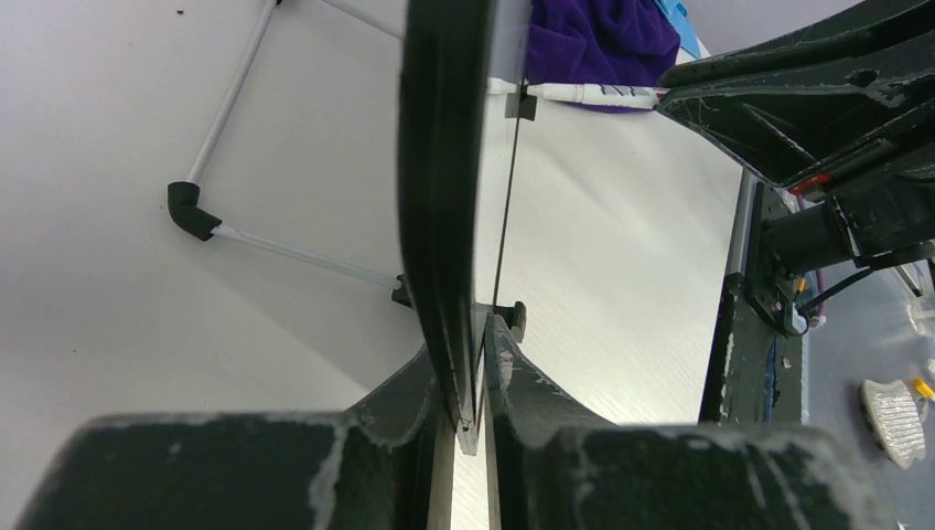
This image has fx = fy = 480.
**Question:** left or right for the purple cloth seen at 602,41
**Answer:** right

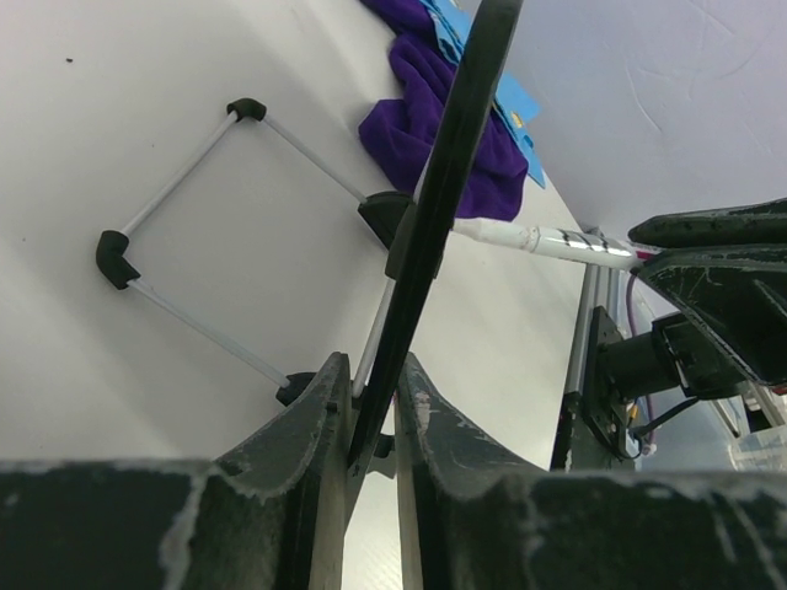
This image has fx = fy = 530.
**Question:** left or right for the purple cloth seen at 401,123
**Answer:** right

